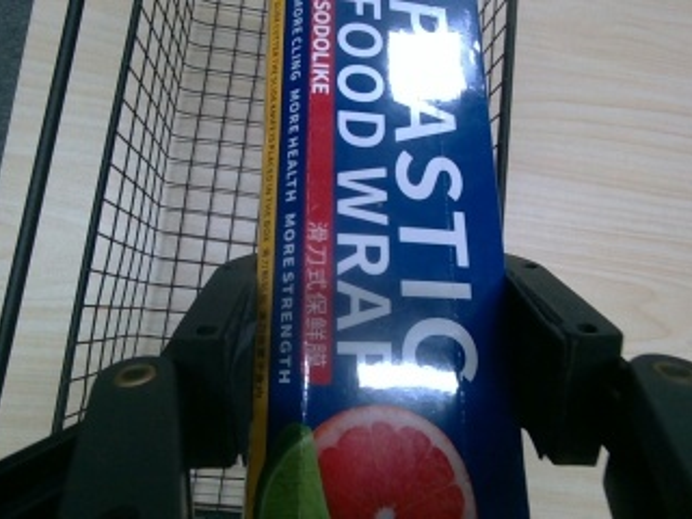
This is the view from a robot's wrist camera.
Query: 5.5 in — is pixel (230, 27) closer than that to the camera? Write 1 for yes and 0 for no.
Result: 0
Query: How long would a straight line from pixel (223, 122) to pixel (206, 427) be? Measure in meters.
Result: 0.207 m
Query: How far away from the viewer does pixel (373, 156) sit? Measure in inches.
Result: 3.7 in
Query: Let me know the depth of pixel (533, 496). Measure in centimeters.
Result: 25.2 cm
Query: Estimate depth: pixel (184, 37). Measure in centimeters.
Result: 25.1 cm
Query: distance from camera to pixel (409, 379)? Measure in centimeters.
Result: 8.2 cm
